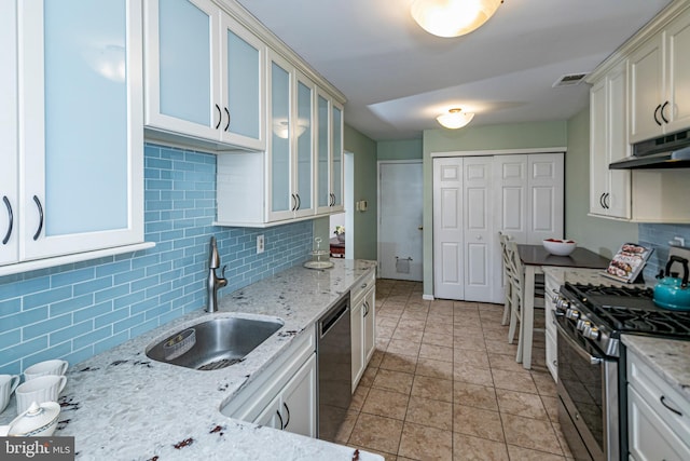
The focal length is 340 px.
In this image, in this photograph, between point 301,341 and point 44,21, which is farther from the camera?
point 301,341

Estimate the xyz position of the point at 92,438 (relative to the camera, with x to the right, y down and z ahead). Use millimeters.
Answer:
(-611, 503, 824)

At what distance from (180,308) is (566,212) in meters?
4.50

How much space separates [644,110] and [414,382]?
233cm

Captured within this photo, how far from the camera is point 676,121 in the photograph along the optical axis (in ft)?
5.59

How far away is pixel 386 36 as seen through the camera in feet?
6.45

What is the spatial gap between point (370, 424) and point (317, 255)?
4.29 ft

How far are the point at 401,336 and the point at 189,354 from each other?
2.46 meters

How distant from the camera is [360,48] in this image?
6.93 feet

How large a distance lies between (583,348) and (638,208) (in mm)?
1109

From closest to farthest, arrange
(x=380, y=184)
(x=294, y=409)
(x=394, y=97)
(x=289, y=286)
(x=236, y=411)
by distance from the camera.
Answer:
1. (x=236, y=411)
2. (x=294, y=409)
3. (x=289, y=286)
4. (x=394, y=97)
5. (x=380, y=184)

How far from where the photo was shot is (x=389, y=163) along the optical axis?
5781 millimetres

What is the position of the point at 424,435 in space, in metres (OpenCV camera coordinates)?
(0.49, 1.26, 2.09)

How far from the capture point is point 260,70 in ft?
5.95

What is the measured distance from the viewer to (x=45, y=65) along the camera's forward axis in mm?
842

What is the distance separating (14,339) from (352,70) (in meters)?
2.32

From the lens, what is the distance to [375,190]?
231 inches

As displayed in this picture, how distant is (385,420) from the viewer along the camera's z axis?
223 cm

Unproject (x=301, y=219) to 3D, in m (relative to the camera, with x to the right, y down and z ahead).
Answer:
(-0.29, -0.07, 2.25)

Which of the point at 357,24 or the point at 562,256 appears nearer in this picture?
the point at 357,24

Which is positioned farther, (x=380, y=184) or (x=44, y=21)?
(x=380, y=184)

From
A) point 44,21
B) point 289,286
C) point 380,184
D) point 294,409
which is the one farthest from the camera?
point 380,184

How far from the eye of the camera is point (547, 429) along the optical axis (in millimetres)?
2133
